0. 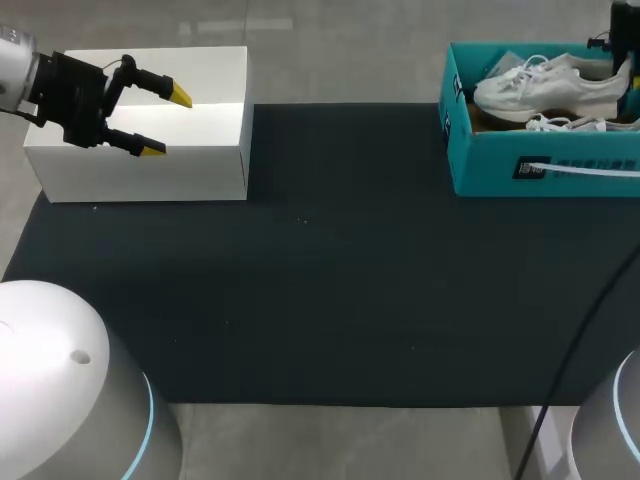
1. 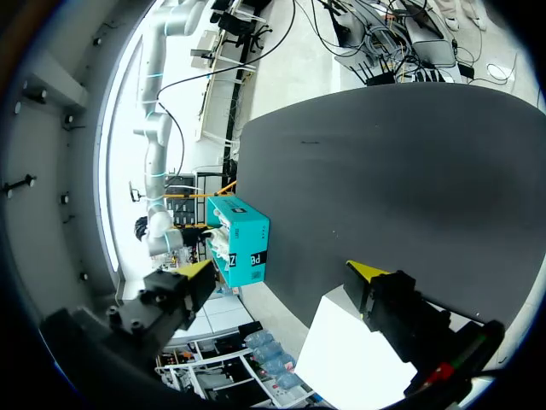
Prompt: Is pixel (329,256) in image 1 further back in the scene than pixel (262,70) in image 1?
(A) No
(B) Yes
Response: A

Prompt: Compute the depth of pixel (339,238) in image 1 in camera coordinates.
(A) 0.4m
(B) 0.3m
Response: A

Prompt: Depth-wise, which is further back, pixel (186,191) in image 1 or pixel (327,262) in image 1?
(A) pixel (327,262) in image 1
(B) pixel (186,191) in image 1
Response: B

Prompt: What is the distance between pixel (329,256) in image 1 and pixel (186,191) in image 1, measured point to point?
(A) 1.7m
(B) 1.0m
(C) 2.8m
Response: C

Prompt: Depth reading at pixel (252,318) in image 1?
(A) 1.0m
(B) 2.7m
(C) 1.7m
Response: B

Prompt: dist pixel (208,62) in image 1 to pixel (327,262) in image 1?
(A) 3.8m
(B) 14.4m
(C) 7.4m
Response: A

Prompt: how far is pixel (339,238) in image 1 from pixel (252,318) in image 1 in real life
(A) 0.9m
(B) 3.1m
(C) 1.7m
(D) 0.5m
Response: B

